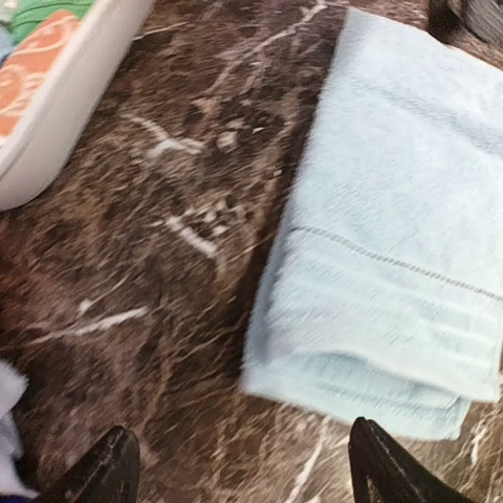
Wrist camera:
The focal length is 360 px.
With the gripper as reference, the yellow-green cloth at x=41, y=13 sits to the left.
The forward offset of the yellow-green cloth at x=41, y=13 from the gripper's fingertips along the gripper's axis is 0.200 metres.
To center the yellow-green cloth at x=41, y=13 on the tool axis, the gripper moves 0.154 metres left and 0.172 metres up.
